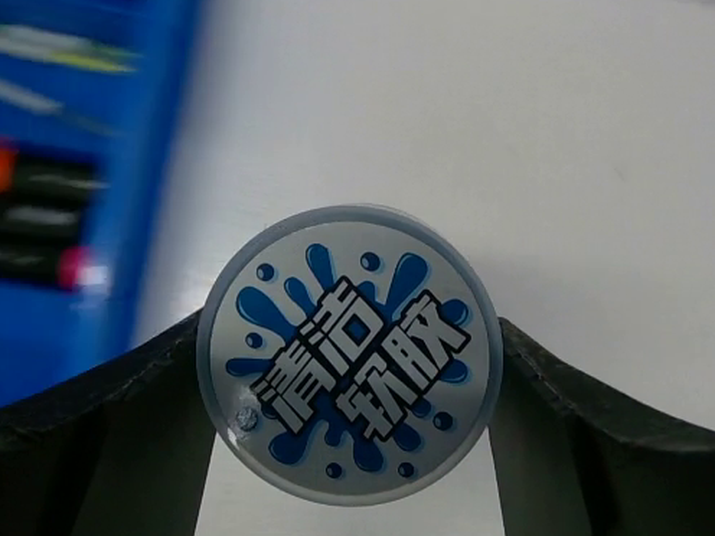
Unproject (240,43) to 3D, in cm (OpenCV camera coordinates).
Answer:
(-8.0, -15.3, 38.7)

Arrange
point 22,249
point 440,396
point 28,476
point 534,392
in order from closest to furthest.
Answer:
point 28,476, point 534,392, point 440,396, point 22,249

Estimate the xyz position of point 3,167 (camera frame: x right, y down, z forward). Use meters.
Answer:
(-0.221, -0.063, 0.358)

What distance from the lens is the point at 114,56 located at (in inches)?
14.57

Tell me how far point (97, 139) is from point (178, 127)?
52 mm

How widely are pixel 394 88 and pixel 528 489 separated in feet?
1.102

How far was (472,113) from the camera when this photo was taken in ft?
1.294

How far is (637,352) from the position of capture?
1.286 ft

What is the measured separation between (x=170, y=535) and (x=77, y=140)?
0.332 metres

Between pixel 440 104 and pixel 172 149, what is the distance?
0.185 meters

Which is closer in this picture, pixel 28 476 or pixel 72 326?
pixel 28 476

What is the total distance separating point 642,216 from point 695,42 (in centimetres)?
14.1

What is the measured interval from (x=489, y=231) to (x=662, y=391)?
6.60 inches

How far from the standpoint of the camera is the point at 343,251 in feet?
0.377

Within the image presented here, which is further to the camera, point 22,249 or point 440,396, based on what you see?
point 22,249

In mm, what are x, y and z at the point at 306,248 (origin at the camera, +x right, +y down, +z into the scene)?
(-10, -4, 115)

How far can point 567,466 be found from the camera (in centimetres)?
7.8

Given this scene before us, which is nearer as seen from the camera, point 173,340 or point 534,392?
point 534,392

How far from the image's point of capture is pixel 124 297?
35.8 cm

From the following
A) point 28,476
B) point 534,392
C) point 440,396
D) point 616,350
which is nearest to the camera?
point 28,476

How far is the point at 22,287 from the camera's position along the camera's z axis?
1.206 ft

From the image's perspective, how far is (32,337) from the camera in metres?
0.367

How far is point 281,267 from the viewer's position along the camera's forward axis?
11.6cm
